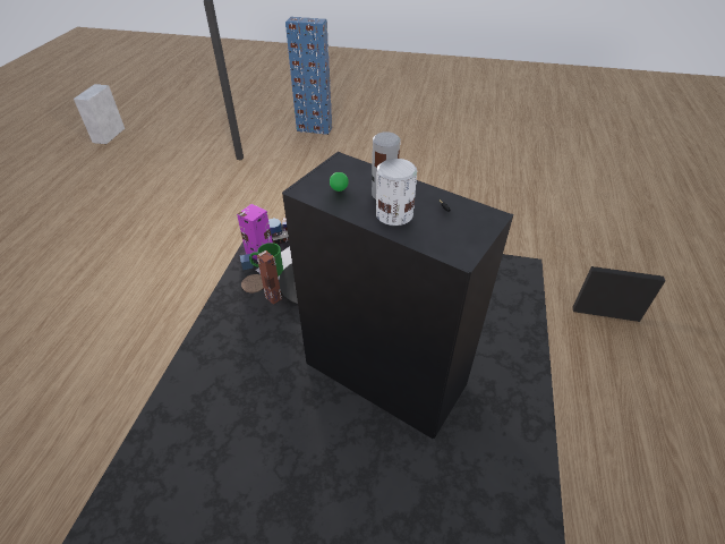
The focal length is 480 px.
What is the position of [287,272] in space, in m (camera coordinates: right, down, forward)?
(-0.267, 0.002, 1.694)

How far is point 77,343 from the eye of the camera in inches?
100.51

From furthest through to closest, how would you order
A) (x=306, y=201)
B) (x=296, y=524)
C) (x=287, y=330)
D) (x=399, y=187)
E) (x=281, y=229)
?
(x=281, y=229)
(x=287, y=330)
(x=296, y=524)
(x=306, y=201)
(x=399, y=187)

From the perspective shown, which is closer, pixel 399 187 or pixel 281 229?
pixel 399 187

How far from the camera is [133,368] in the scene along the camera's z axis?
2.440 m

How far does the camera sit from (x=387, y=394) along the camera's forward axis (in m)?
1.269

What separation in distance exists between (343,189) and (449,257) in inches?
11.13

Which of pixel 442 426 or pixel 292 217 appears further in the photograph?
pixel 442 426

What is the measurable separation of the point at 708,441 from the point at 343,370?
1.882m

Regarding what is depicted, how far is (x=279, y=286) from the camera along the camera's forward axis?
1.585m

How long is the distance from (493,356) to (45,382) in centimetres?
220.0

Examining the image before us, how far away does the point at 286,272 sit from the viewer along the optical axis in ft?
5.550

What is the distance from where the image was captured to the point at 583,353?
2.509 m

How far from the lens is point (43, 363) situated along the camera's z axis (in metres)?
2.465

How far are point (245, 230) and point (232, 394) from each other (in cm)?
59.7

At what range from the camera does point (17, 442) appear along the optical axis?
2159mm

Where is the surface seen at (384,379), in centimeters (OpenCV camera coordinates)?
(5.7, 27.5, 122.9)

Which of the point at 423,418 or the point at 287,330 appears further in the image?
the point at 287,330

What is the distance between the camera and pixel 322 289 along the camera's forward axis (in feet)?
3.758

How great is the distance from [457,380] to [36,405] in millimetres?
2136

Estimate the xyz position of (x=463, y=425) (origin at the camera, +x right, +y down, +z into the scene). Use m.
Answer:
(0.275, 0.417, 1.300)

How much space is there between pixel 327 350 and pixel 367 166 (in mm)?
521

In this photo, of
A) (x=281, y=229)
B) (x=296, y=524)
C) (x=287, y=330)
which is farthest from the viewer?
(x=281, y=229)
